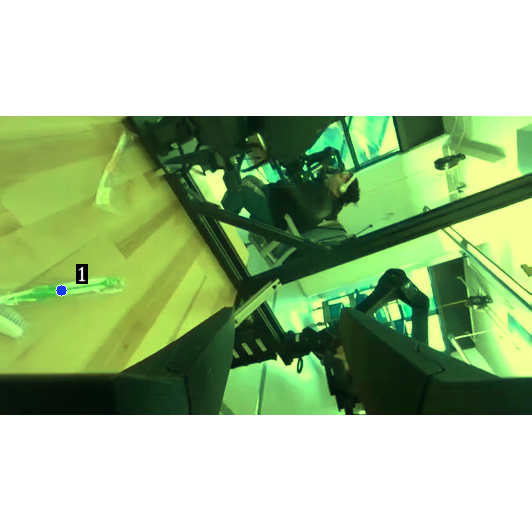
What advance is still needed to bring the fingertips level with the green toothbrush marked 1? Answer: about 0.153 meters
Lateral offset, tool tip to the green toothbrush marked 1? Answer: 0.223 meters left
